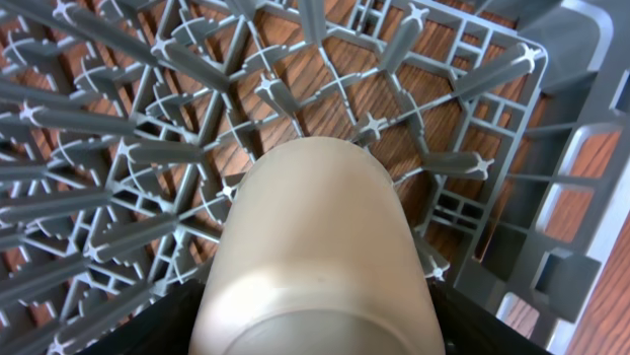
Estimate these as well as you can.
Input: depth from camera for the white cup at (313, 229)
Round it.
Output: 8 cm.
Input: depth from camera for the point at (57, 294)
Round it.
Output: 24 cm.
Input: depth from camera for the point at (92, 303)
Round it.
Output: 24 cm.
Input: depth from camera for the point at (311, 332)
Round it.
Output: 6 cm.
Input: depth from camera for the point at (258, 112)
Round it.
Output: 23 cm.
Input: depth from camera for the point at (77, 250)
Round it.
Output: 24 cm.
